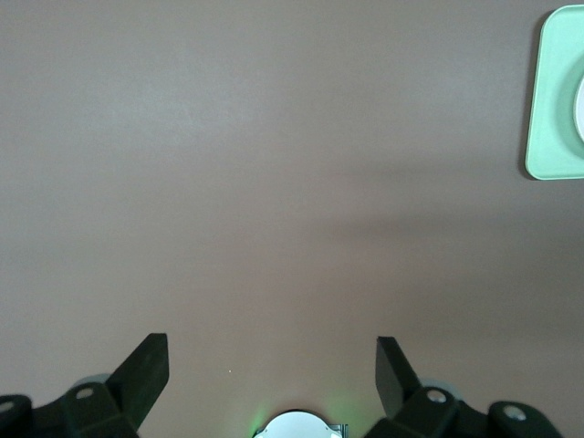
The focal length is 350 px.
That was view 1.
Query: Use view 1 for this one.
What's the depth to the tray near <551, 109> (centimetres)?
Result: Depth: 57.7 cm.
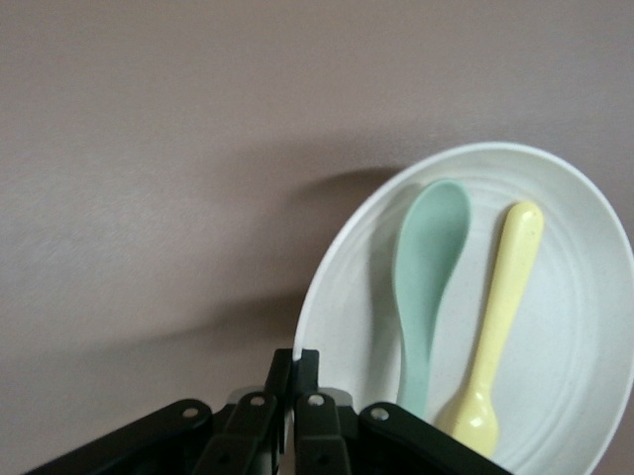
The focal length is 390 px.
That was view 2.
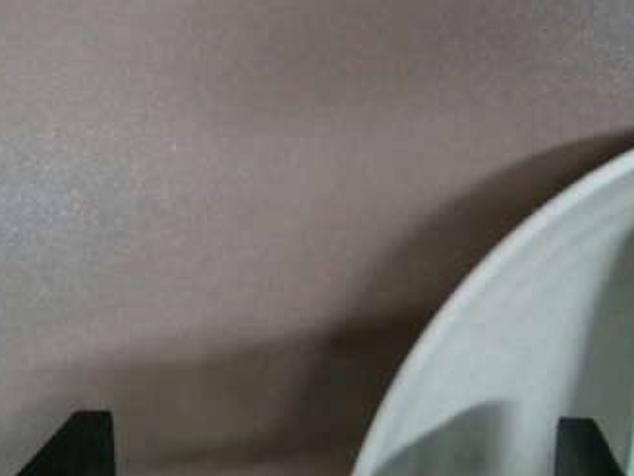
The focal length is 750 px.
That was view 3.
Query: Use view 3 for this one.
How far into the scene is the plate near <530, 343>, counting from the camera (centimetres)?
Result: The depth is 15.8 cm.
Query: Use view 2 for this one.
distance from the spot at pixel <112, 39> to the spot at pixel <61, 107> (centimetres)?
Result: ~4.1 cm
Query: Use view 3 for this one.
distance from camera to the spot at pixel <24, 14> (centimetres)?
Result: 15.2 cm from the camera.
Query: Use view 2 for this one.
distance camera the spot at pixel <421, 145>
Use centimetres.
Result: Depth: 21.9 cm.
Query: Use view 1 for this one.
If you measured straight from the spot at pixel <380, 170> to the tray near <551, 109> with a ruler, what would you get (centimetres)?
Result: That's roughly 29.5 cm.
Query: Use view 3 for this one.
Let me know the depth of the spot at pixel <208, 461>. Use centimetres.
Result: Approximately 16.5 cm.
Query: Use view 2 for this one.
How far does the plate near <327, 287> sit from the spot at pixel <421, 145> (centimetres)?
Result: The distance is about 10.0 cm.
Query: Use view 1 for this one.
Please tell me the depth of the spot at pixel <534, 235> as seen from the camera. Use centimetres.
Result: I'd estimate 63.2 cm.
